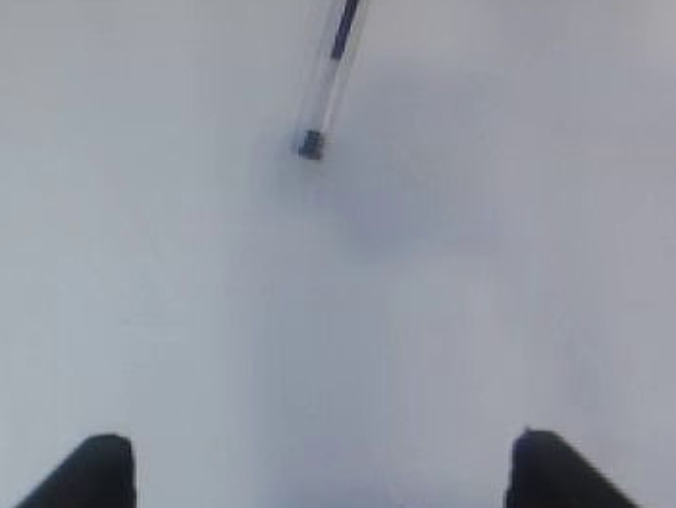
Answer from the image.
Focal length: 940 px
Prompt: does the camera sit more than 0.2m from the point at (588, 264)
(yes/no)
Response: Yes

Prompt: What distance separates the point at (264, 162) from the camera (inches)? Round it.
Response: 13in

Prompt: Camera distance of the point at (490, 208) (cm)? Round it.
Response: 35cm

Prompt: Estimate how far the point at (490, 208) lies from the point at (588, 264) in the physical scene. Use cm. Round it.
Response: 4cm

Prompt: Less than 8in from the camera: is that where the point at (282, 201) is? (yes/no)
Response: No

